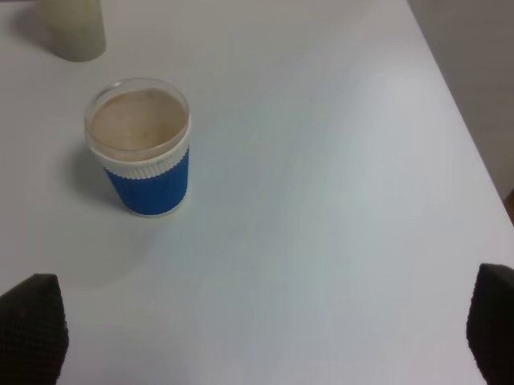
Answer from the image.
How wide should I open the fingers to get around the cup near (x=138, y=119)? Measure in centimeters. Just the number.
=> 7
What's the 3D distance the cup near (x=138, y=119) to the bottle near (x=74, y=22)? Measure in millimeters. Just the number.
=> 177
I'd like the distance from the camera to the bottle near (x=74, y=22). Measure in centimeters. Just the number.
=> 47
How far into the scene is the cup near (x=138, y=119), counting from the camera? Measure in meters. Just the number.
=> 0.36
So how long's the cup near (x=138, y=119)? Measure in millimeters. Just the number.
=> 106
